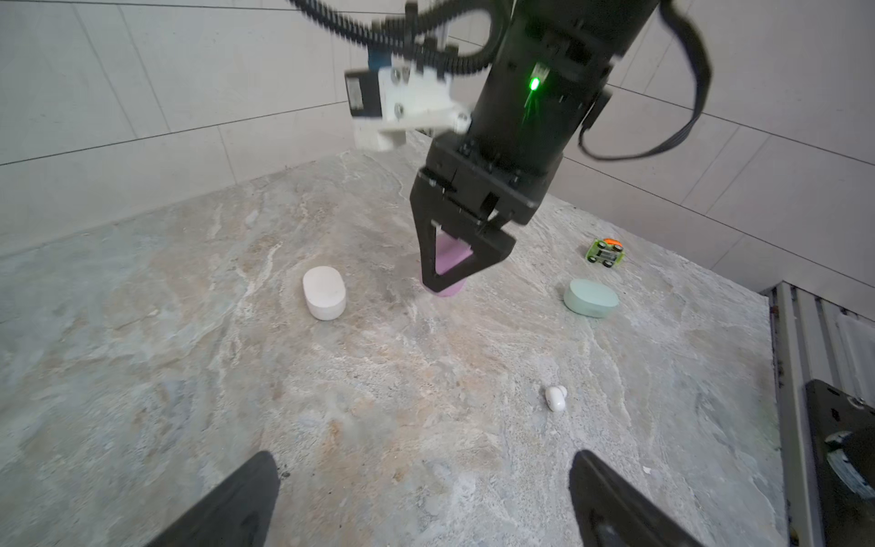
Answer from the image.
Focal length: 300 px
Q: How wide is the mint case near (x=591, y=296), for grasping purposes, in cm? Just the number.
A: 6.1
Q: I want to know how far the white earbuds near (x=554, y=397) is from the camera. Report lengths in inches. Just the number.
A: 10.9
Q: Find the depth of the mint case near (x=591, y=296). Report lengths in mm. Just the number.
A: 364
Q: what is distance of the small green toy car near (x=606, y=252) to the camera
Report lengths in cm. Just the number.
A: 44.6
